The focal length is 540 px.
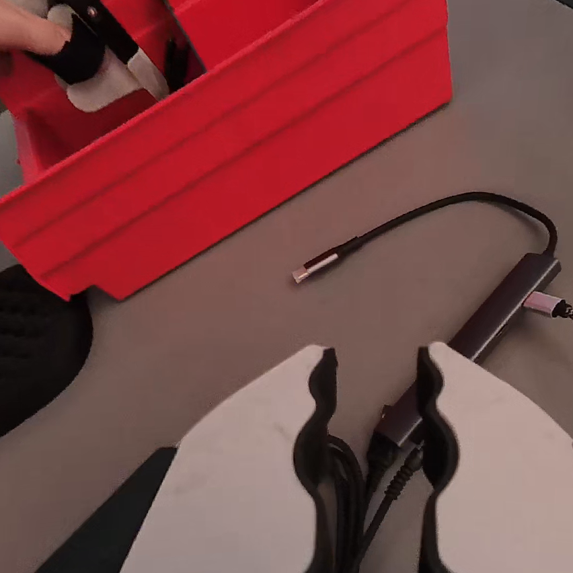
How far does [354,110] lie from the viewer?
14.09 inches

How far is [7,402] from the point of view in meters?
0.368

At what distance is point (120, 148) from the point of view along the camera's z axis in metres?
0.318

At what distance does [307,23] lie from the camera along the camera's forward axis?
309 millimetres

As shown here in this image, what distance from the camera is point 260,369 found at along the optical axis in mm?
318

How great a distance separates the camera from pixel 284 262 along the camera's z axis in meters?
0.359

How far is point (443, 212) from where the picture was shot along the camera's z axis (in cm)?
32.7

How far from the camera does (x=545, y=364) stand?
0.244 metres
